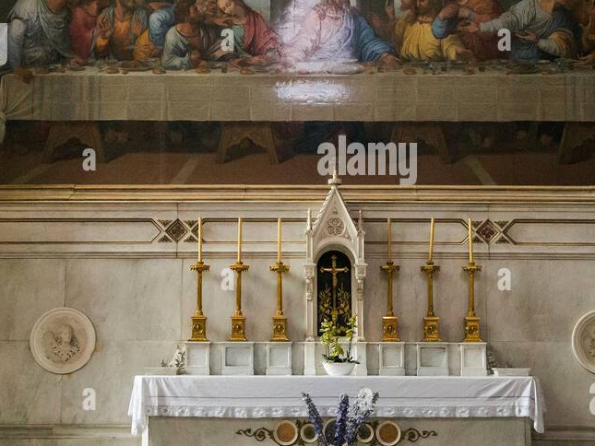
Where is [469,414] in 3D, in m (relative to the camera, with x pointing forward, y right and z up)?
(10.76, 1.79, -2.00)

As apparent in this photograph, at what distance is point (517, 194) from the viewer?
12.5 m

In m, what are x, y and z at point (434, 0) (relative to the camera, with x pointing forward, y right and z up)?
(12.90, 1.71, 2.80)

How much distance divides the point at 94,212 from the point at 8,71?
210 cm

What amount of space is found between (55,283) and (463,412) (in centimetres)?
510

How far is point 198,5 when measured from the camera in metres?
13.1

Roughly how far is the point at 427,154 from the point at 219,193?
2.59 meters

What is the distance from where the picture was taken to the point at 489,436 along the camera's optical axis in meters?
10.8

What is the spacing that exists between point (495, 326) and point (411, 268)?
47.7 inches

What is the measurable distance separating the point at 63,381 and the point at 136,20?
4.50m

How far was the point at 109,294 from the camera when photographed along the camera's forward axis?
12564mm

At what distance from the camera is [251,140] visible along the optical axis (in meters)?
12.8

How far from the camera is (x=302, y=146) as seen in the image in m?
12.7

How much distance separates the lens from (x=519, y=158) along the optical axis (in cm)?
1256

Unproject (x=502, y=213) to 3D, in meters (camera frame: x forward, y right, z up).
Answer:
(12.45, 2.48, 0.12)

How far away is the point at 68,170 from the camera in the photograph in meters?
12.8

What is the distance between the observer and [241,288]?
12402mm

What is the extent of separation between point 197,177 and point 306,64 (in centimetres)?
194
